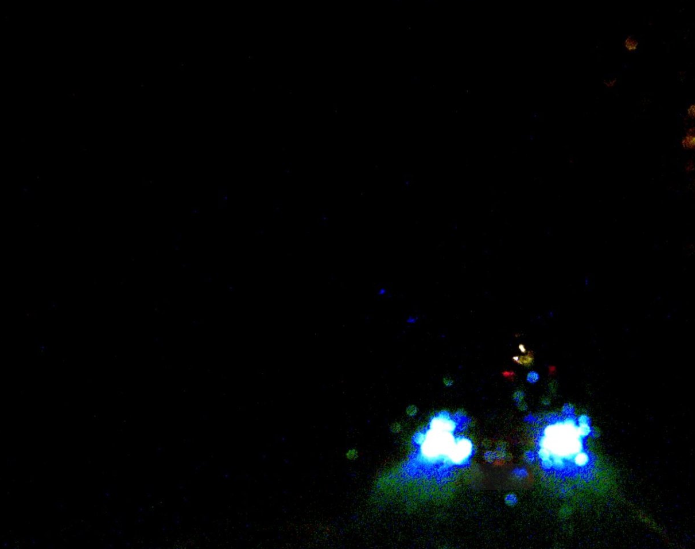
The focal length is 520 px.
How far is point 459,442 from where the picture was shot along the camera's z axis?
228 inches

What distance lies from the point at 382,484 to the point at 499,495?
3.44m

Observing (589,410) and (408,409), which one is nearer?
(589,410)

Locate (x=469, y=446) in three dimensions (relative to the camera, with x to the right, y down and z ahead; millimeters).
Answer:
(1297, 1901, 5623)

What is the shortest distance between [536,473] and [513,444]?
0.43m

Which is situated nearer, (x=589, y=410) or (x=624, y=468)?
(x=624, y=468)

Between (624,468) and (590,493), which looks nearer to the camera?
(590,493)

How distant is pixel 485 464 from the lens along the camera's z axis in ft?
17.9

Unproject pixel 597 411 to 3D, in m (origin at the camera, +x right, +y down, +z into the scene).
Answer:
(12.66, 6.77, 24.68)

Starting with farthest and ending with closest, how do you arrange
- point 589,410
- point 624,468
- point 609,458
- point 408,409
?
point 408,409 > point 589,410 > point 609,458 > point 624,468

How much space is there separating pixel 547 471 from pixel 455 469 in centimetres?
106

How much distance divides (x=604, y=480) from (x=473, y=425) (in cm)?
302

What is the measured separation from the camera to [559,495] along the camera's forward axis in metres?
5.19

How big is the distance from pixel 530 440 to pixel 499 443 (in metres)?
0.42

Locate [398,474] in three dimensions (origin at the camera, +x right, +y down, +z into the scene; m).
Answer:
(0.80, 3.63, 9.38)

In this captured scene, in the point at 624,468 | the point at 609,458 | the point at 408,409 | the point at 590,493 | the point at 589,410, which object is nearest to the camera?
the point at 590,493

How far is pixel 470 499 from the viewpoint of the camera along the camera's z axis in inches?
215

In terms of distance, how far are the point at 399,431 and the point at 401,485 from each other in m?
9.05

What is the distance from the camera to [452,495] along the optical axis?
216 inches

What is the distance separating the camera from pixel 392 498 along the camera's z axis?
7.26 metres

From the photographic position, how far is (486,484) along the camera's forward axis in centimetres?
527

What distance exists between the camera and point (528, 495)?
17.1 ft

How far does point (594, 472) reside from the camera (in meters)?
8.17
